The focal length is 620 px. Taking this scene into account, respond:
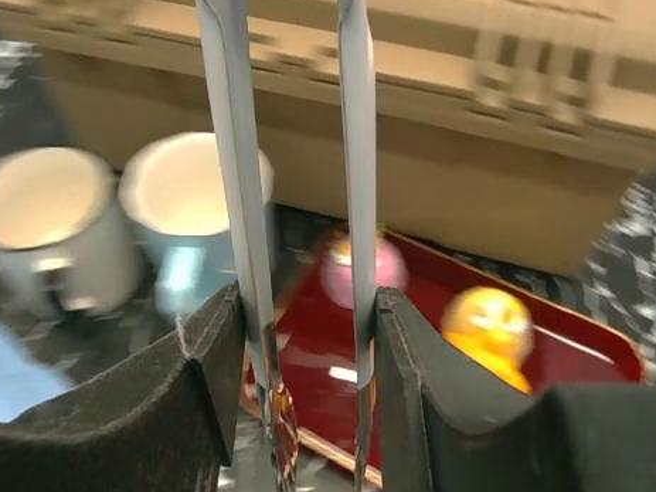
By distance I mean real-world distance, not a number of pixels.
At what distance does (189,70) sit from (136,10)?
0.141ft

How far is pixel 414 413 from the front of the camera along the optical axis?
0.262 ft

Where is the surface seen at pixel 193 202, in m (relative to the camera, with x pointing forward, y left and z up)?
(0.368, 0.080, 0.026)

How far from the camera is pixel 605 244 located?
1.585ft

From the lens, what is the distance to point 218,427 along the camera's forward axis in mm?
113

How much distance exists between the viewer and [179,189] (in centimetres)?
37.3

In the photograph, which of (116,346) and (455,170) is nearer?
(455,170)

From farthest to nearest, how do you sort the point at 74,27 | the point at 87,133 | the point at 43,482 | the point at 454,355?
the point at 87,133
the point at 74,27
the point at 454,355
the point at 43,482

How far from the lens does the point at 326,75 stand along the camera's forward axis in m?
0.34

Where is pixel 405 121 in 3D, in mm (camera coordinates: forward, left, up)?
(372, -47, 76)

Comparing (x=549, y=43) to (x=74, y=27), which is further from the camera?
(x=74, y=27)

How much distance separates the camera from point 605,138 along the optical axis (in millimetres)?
310

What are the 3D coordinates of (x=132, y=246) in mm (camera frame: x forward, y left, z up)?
(442, 140, 0)

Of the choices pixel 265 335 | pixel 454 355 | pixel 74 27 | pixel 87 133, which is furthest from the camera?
pixel 87 133

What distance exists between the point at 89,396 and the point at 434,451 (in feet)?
0.15

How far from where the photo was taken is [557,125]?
313 millimetres

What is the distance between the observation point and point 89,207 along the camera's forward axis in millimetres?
384

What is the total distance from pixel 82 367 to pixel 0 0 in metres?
0.24

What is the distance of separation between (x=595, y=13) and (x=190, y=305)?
0.865 feet

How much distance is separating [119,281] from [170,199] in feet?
0.32

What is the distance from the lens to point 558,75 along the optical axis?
303 millimetres

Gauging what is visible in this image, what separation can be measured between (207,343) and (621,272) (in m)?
0.44

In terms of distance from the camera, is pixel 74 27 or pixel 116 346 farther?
pixel 116 346
